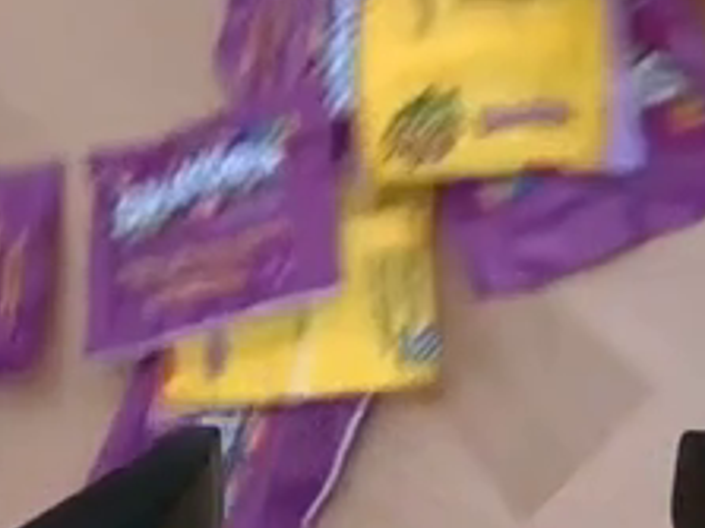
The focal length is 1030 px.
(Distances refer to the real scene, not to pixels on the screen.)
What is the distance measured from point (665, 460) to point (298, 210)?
0.119 m

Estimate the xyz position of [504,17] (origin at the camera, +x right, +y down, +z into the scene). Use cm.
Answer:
(4.3, -7.0, 29.5)

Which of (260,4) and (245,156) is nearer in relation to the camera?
(245,156)

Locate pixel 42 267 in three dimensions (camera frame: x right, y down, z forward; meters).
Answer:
(-0.098, 0.001, 0.325)

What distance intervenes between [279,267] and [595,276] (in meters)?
0.087

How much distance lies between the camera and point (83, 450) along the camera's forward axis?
30.5cm

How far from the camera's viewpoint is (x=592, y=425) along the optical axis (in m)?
0.268

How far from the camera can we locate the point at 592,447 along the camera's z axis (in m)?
0.266

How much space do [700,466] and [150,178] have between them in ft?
0.798

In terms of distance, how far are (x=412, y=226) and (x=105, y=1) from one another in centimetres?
15.0

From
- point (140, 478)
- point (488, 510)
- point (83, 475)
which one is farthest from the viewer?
point (83, 475)

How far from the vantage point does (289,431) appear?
0.909 ft

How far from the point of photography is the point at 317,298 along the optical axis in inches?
10.98

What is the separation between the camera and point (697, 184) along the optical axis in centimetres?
27.7

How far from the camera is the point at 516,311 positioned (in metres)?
0.283

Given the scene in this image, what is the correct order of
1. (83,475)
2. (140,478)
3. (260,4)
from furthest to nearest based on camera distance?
(260,4)
(83,475)
(140,478)

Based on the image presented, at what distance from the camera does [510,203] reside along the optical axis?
285 mm

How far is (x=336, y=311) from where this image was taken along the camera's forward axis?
28.0 centimetres

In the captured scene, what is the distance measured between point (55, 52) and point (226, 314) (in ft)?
0.433

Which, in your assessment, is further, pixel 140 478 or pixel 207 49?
pixel 207 49

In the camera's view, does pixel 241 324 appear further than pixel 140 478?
Yes

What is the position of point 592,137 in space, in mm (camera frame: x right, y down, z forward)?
(64, -34, 276)

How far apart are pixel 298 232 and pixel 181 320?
0.139 ft
